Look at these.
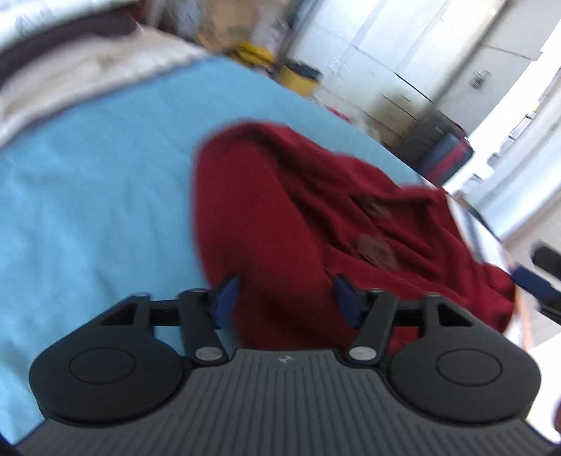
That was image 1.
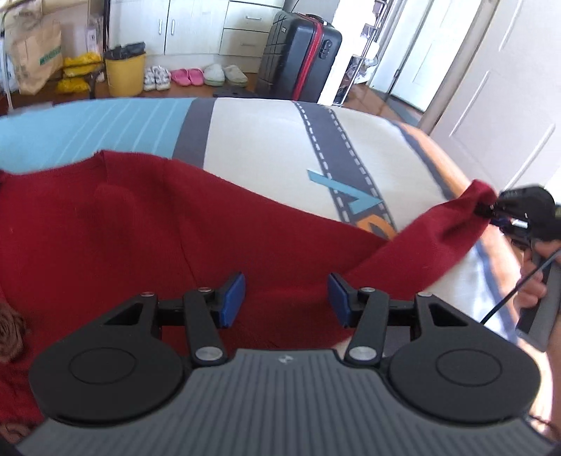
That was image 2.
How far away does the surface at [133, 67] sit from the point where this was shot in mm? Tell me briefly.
Somewhere near 941 millimeters.

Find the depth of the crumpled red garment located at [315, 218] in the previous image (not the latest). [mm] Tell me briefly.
Approximately 239 millimeters.

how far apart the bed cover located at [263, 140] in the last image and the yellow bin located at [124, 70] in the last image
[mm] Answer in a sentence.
I'd say 1139 millimeters.

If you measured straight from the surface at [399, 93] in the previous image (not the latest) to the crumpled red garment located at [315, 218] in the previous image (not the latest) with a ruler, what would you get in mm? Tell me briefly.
Somewhere around 1752 millimeters.

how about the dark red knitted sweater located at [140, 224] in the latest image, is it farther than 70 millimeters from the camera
yes

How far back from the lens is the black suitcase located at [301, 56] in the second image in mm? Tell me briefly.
About 833 millimeters.

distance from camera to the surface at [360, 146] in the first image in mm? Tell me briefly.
Maybe 444 millimeters.

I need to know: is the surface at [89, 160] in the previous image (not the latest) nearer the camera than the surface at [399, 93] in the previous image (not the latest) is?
yes

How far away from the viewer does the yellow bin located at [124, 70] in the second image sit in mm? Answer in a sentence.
Its depth is about 918 millimeters.

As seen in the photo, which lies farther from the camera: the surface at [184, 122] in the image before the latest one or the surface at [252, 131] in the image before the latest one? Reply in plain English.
Farther: the surface at [184, 122] in the image before the latest one

